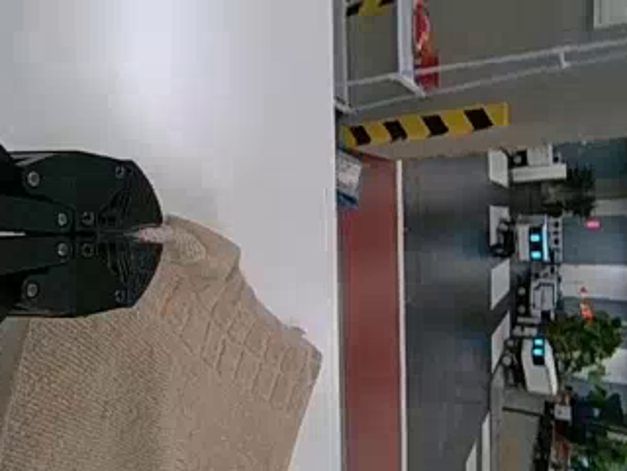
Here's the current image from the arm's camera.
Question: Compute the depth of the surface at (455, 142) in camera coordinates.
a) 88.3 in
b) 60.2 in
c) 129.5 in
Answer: a) 88.3 in

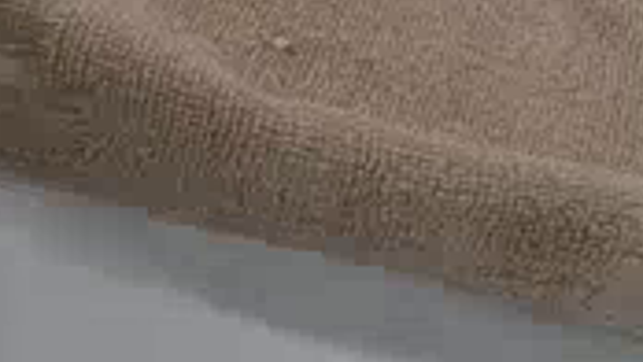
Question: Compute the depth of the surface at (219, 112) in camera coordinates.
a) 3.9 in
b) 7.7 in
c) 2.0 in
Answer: b) 7.7 in

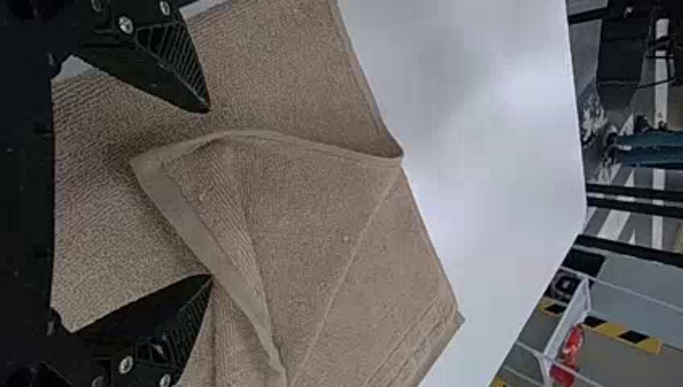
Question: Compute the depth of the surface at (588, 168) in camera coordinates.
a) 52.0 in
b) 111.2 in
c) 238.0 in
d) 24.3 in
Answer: b) 111.2 in

